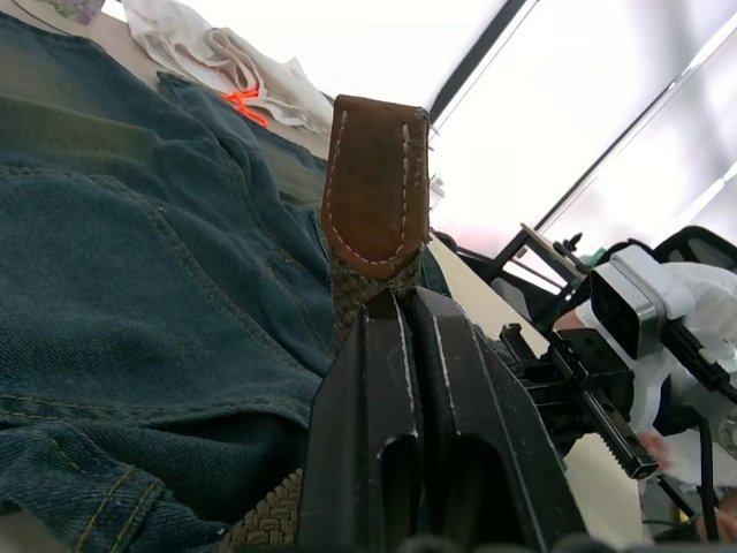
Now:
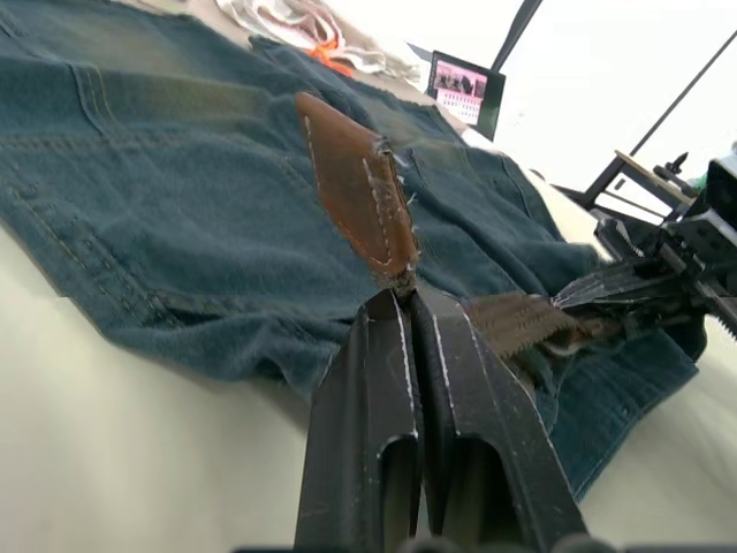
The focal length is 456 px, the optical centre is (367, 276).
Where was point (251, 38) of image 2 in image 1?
[160, 73]
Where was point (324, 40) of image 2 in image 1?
[244, 87]
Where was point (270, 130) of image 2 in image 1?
[149, 176]
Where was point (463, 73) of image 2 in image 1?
hidden
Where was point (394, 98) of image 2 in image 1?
[308, 154]
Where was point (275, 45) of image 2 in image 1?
[185, 84]
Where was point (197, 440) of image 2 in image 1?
out of view
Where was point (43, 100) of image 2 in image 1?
out of view
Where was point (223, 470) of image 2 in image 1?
out of view
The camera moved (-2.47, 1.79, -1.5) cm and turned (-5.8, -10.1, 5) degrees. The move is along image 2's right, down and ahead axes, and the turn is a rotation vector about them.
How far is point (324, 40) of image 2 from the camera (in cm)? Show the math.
Match in image 1: (244, 87)
Lens distortion: small
Without the rotation = (244, 87) rotated by (5.8, 10.1, -5) degrees = (305, 47)
Parallax in x = 305 − 324 = -19 px
Pixels from centre = 305 − 367 = -62 px
Depth = (focal length × move right − pixels from centre × move ahead) / parallax = (456 × (-2.47) − (-62) × (-1.5)) / (-19) = (-1126.32 − 93) / (-19) = -1219.32 / (-19) = 64.2 cm
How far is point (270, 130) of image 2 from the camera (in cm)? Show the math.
Match in image 1: (149, 176)
Lens distortion: small
Without the rotation = (149, 176) rotated by (5.8, 10.1, -5) degrees = (228, 150)
Parallax in x = 228 − 270 = -42 px
Pixels from centre = 228 − 367 = -139 px
Depth = (focal length × move right − pixels from centre × move ahead) / parallax = (456 × (-2.47) − (-139) × (-1.5)) / (-42) = (-1126.32 − 208.5) / (-42) = -1334.82 / (-42) = 31.8 cm
